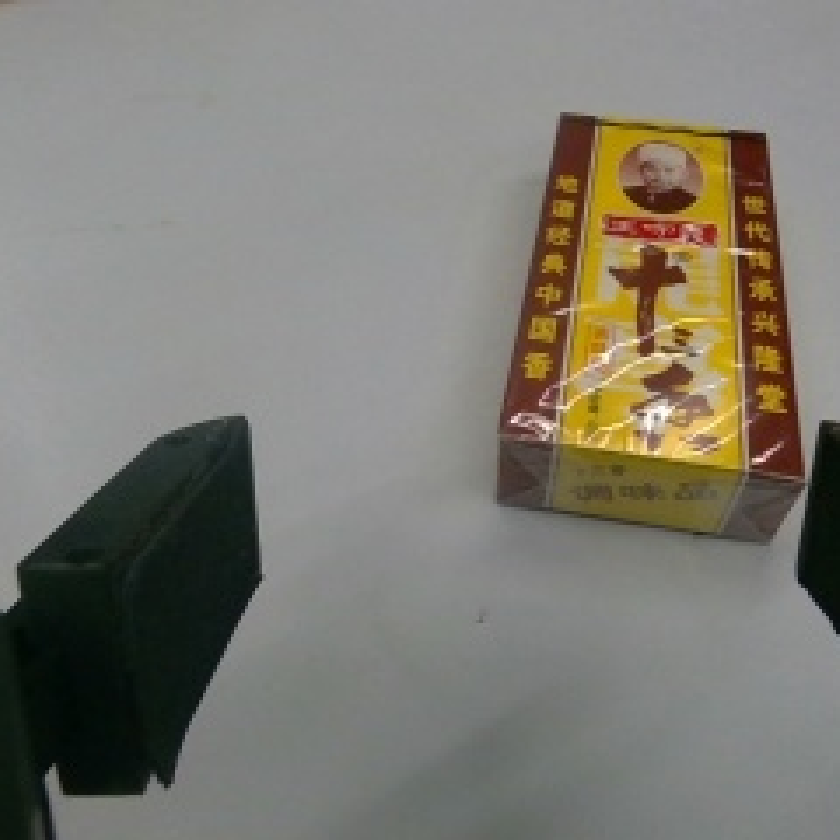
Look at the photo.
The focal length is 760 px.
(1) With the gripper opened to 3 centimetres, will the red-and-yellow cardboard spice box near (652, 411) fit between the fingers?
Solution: No.
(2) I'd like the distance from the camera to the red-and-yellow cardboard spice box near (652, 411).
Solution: 14.9 centimetres.
